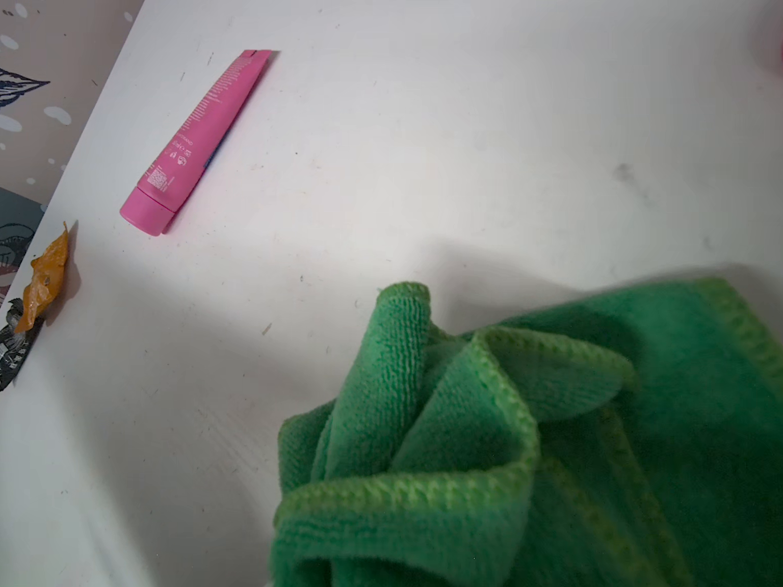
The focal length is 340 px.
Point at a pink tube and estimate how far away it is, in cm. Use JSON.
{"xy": [167, 183], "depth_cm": 22.6}
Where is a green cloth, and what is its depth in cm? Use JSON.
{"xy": [596, 455], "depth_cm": 7.3}
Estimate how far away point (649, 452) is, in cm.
7.2
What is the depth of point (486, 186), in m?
0.114
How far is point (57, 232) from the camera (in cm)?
39.3
